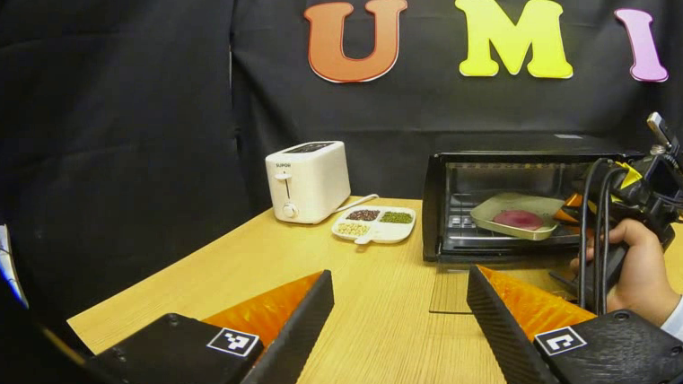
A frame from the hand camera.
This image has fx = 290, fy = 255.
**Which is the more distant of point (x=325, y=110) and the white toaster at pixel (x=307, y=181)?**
Point (x=325, y=110).

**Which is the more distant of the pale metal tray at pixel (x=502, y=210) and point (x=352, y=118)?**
Point (x=352, y=118).

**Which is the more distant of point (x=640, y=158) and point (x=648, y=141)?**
Point (x=648, y=141).

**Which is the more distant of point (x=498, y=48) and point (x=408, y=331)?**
Point (x=498, y=48).

